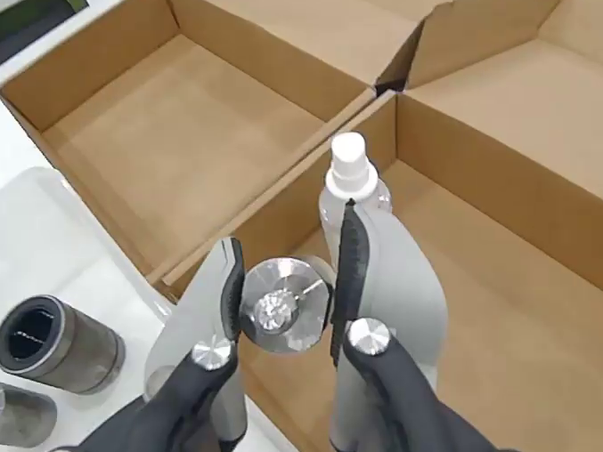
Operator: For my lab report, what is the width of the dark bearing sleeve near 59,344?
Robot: 5.3 centimeters.
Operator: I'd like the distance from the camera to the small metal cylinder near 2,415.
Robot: 26.1 centimeters.
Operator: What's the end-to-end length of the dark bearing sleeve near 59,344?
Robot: 8.2 centimeters.
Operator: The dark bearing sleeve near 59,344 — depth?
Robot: 25.5 centimeters.
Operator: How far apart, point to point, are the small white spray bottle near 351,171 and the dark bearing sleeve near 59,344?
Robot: 20.4 centimeters.
